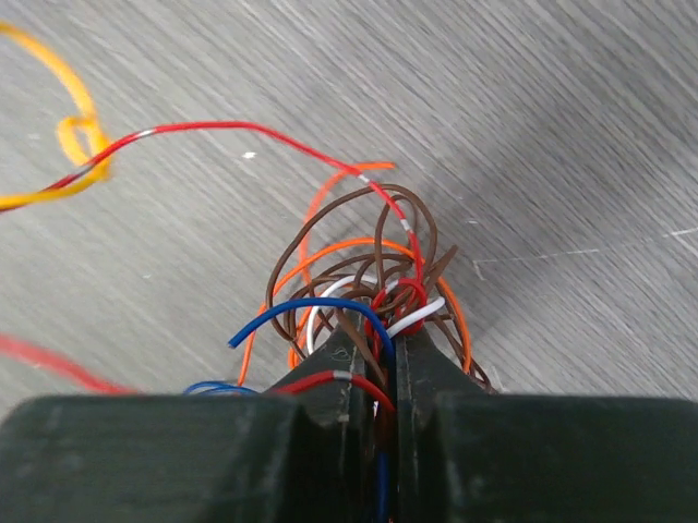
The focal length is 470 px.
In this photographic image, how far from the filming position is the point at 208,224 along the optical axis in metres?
0.196

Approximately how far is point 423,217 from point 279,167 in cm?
5.7

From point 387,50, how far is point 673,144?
0.100m

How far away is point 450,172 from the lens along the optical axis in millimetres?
166

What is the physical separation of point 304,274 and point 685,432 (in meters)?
0.161

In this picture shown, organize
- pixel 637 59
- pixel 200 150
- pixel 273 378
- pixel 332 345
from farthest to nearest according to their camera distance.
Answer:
pixel 273 378, pixel 200 150, pixel 637 59, pixel 332 345

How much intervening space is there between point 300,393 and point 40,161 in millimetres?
182

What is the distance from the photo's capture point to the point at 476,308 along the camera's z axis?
0.180 metres

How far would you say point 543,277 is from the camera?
170mm

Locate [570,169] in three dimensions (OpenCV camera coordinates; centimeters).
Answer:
(7.7, -3.2, 15.6)

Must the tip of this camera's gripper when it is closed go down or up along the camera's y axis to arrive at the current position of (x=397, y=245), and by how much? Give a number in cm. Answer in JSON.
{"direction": "up", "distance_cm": 2.3}

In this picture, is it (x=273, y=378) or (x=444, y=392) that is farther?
(x=273, y=378)

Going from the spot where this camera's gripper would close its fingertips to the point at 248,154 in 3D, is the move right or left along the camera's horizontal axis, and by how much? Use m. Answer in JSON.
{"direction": "left", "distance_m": 0.049}

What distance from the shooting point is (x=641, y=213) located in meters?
0.155

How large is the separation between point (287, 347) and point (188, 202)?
72 millimetres

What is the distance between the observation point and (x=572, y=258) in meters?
0.165

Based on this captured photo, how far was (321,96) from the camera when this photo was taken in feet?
0.554

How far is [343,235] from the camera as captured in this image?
7.20 inches

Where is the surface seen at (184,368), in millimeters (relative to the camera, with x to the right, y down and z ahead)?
(-74, 49, 222)

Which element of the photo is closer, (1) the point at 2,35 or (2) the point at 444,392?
(2) the point at 444,392

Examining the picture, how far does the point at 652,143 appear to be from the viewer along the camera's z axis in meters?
0.147

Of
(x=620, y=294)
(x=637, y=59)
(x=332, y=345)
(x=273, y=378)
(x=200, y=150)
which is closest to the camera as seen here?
(x=332, y=345)

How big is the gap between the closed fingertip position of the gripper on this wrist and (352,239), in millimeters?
43

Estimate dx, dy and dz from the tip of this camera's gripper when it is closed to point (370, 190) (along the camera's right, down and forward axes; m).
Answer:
(-0.003, -0.044, 0.025)

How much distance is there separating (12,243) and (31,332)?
44mm

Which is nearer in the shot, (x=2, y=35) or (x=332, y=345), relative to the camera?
(x=332, y=345)

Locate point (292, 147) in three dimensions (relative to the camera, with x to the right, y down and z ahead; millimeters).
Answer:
(-20, -42, 177)
